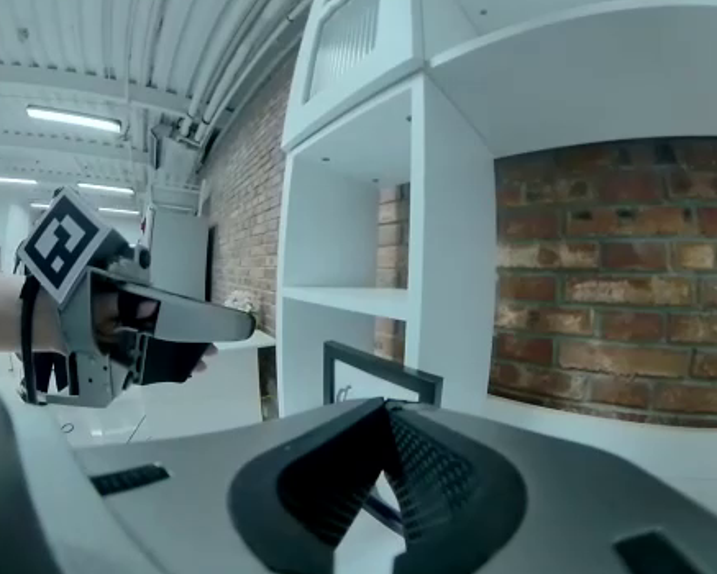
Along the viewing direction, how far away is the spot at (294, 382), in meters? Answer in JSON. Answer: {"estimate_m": 0.430}
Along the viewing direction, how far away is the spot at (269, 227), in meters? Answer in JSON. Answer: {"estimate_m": 1.216}
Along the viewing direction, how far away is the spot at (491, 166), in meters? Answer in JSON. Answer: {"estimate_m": 0.342}
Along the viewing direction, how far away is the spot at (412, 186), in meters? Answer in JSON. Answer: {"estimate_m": 0.214}
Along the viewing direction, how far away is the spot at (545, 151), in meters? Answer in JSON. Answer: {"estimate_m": 0.350}
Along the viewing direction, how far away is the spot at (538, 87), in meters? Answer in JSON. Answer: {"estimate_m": 0.182}
